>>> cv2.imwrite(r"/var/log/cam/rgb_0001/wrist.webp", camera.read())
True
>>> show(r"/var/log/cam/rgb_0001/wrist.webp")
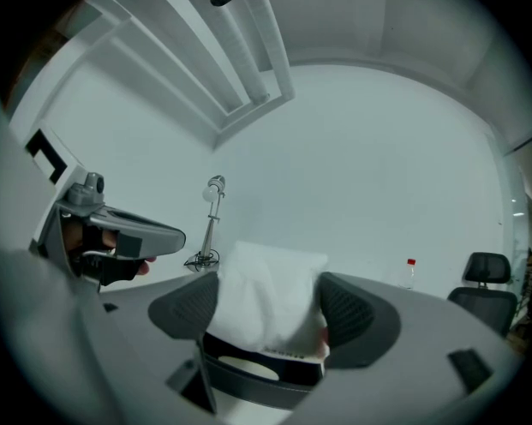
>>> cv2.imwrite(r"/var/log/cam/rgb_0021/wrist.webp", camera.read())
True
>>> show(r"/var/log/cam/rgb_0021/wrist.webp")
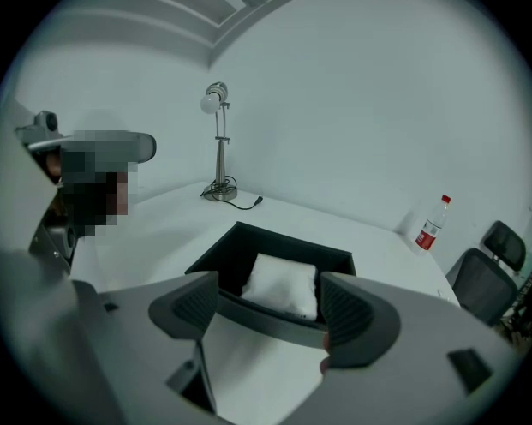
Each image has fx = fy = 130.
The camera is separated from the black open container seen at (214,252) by 17 cm.
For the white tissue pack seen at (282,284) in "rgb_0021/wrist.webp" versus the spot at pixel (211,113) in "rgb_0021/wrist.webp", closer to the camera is the white tissue pack seen at (282,284) in "rgb_0021/wrist.webp".
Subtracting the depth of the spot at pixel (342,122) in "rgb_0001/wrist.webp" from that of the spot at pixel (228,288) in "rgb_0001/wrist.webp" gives -48 cm.
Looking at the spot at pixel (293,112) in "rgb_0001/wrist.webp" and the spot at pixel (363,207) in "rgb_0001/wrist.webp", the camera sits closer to the spot at pixel (363,207) in "rgb_0001/wrist.webp".
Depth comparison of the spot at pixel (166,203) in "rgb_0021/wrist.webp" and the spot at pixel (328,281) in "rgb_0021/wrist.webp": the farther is the spot at pixel (166,203) in "rgb_0021/wrist.webp".
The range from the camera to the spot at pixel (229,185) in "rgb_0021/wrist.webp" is 58 cm.
